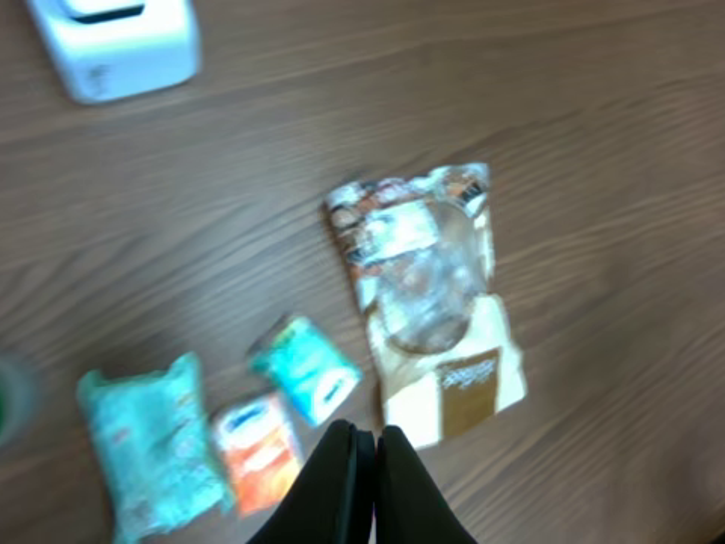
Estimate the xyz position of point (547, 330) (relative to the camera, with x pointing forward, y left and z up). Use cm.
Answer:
(48.2, -18.3, -5.7)

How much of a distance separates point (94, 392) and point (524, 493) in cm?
37.6

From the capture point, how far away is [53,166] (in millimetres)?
358

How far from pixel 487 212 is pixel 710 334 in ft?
1.039

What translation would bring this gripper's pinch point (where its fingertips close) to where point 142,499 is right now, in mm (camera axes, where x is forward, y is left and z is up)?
(232, 147, -118)

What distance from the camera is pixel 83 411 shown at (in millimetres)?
347

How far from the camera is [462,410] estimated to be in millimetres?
409

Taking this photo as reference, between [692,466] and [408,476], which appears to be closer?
[408,476]

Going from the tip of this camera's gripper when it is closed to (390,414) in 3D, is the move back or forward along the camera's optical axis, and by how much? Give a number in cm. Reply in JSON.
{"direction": "forward", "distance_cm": 29.3}

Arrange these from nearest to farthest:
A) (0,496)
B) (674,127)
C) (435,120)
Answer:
1. (0,496)
2. (435,120)
3. (674,127)

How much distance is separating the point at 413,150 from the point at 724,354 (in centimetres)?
43.6

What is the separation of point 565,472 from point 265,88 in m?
0.451

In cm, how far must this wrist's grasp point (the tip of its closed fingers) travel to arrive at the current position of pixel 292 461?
29.3

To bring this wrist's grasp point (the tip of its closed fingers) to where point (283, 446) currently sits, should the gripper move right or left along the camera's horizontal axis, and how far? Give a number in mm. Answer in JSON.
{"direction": "left", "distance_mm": 58}

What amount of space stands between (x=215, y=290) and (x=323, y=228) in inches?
4.05

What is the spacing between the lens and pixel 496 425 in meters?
0.452

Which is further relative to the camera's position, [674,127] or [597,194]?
[674,127]

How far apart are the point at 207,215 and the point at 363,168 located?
5.51 inches

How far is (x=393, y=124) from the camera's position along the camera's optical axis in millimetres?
451

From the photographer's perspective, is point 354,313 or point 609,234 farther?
point 609,234

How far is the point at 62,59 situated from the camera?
32.0cm

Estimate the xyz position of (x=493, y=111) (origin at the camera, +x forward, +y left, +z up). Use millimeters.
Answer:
(489, -131, 161)

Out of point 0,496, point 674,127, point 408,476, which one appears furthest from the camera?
point 674,127

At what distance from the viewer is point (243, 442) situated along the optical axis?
0.352 meters

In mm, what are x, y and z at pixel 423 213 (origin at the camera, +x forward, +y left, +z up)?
(408, -51, 48)

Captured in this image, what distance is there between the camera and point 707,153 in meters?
0.584

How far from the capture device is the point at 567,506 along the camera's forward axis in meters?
0.467
